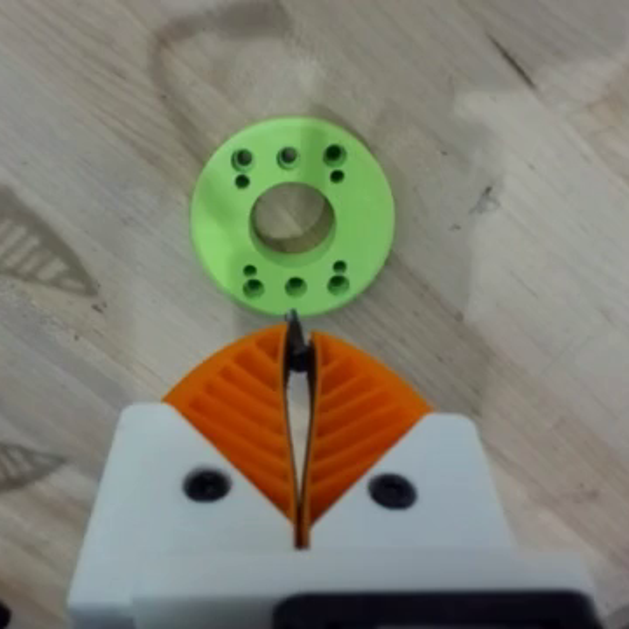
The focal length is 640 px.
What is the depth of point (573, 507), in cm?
35.6
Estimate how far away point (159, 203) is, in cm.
29.5
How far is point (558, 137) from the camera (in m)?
0.279
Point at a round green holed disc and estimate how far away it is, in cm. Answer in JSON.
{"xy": [297, 149], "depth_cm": 26.4}
